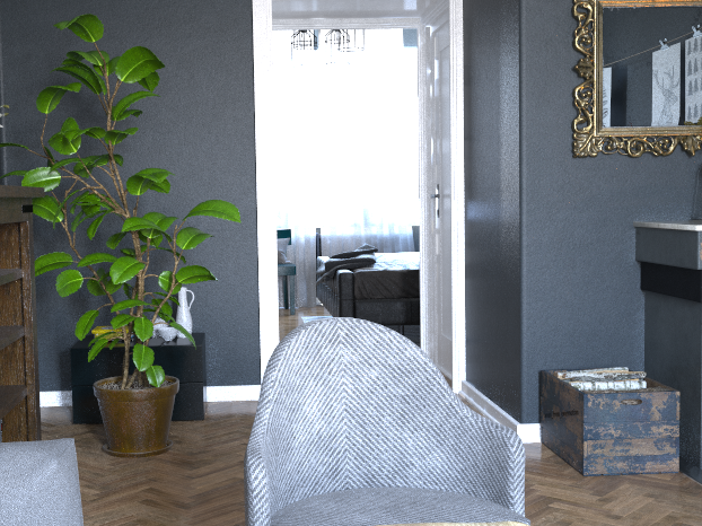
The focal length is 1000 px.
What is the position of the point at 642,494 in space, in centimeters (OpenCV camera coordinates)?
(106, 85, 371)

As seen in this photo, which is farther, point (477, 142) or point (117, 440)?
point (477, 142)

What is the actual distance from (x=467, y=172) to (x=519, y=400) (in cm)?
143

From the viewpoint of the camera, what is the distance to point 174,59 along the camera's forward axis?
5353 millimetres

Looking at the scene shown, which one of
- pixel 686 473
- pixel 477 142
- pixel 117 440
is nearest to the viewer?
pixel 686 473

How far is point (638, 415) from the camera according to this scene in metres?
3.96

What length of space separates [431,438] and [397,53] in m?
8.03

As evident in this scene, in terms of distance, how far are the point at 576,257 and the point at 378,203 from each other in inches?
222

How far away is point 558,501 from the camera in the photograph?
3633mm

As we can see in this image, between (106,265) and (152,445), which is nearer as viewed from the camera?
(152,445)

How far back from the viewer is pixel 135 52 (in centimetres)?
416

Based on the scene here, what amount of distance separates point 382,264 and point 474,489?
532cm

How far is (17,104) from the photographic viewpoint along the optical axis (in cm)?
527

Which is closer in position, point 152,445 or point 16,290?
point 16,290

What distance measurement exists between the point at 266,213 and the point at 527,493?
7.60ft

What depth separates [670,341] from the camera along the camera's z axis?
14.1 ft

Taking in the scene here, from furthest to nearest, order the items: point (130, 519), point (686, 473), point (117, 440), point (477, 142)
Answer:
1. point (477, 142)
2. point (117, 440)
3. point (686, 473)
4. point (130, 519)

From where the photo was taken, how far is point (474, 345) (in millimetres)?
5380

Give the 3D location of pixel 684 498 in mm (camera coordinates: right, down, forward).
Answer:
(1196, 847, 3669)

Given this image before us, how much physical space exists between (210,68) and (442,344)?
226cm

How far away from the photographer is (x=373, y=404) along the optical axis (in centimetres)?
243

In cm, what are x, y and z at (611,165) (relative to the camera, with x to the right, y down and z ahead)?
(114, -43, 449)

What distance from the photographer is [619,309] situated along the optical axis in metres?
4.54
